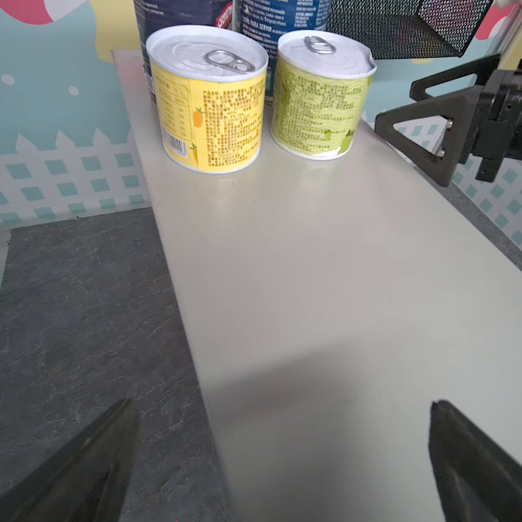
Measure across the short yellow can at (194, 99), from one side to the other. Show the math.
Real span ≈ 6.7 cm
Opposite edges: (156, 99), (263, 99)
Span in the image = 263 - 156 = 107 px
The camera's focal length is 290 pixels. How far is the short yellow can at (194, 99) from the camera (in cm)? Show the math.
Distance = focal length × real span / span in the image = 290 × 6.7 / 107 = 18.2 cm
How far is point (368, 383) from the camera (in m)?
0.136
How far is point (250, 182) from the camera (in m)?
0.210
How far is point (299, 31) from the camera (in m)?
0.230
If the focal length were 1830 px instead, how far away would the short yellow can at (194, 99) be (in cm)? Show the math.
Distance = focal length × real span / span in the image = 1830 × 6.7 / 107 = 114.6 cm
